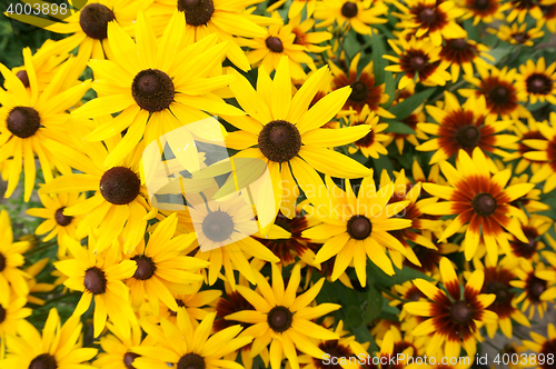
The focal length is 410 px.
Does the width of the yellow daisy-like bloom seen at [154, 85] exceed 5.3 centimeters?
yes
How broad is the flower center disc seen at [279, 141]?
about 2.0 centimeters
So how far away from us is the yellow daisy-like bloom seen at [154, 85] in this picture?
about 17.7 centimeters
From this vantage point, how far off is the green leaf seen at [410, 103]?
about 35.1 centimeters
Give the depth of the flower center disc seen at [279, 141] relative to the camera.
about 18.9 centimeters
